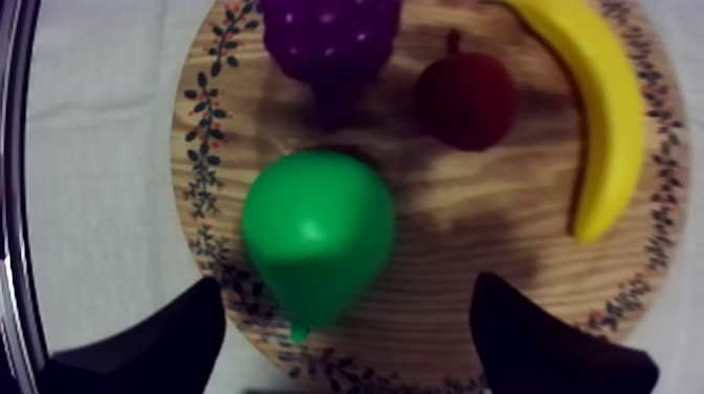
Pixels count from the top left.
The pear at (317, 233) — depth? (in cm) 14.5 centimetres
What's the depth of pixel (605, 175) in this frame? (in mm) 175 millimetres
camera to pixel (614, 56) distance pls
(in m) 0.168 metres
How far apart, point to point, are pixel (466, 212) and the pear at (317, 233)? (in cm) 9.0 centimetres
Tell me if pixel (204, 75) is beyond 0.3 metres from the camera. no
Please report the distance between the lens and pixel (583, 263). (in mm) 199 millimetres
